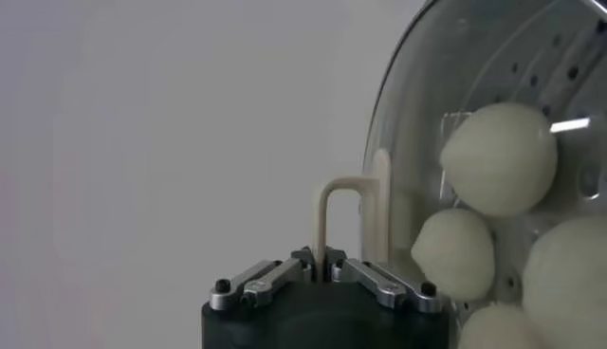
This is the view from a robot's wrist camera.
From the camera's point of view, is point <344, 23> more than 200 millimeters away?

yes

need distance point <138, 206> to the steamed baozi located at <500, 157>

Around 51.3 centimeters.

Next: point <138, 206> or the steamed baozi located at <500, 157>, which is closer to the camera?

Closer: the steamed baozi located at <500, 157>

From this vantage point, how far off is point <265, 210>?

Roughly 52.1 centimeters from the viewpoint.

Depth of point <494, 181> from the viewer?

19.9 centimeters from the camera.

